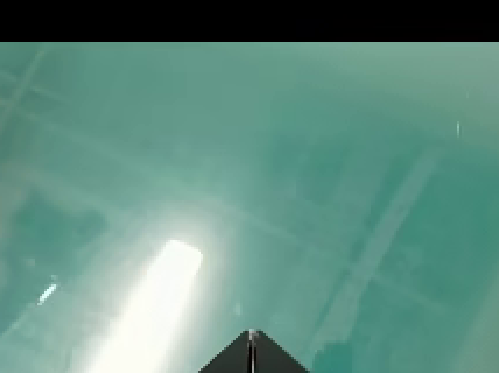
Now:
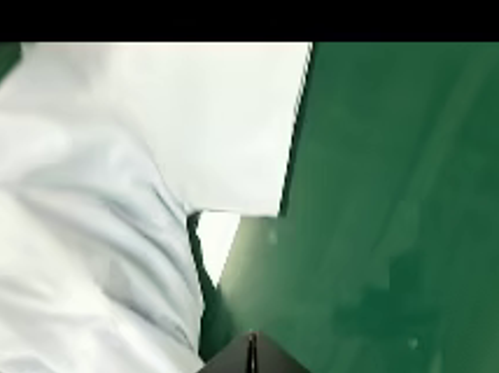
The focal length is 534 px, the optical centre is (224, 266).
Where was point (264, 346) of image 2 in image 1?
on the gripper
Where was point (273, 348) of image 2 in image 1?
on the gripper
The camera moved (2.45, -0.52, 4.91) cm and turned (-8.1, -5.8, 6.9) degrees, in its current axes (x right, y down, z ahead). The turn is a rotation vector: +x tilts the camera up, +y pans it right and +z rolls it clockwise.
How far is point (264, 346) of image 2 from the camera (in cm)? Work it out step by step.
Same point in image 1: it moves with the camera, so can't triangulate
Depth by eye ≈ 15.8 cm
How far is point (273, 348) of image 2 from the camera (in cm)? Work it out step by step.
Same point in image 1: it moves with the camera, so can't triangulate
Depth by eye ≈ 15.5 cm
